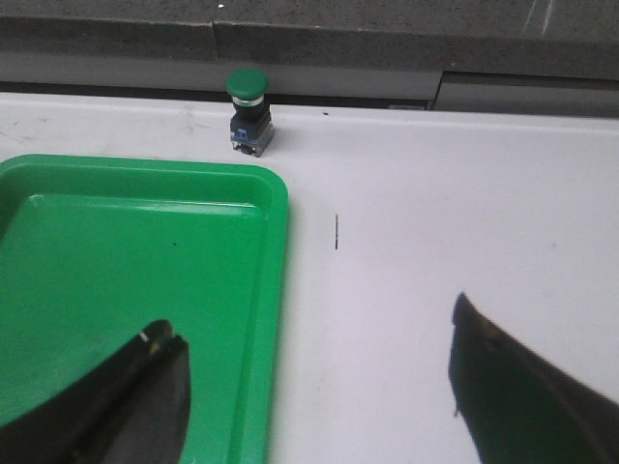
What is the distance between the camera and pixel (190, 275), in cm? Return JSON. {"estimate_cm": 38.2}
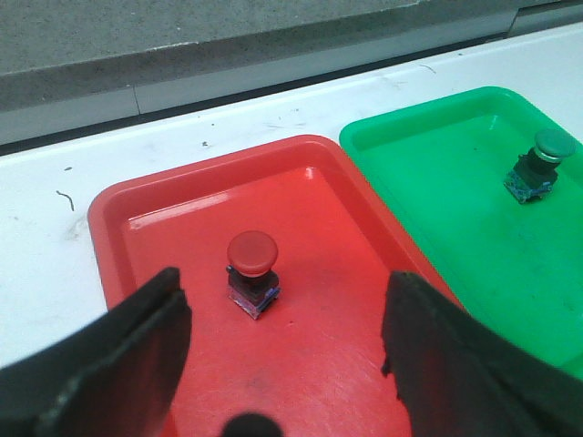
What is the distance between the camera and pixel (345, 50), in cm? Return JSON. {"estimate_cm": 59.9}
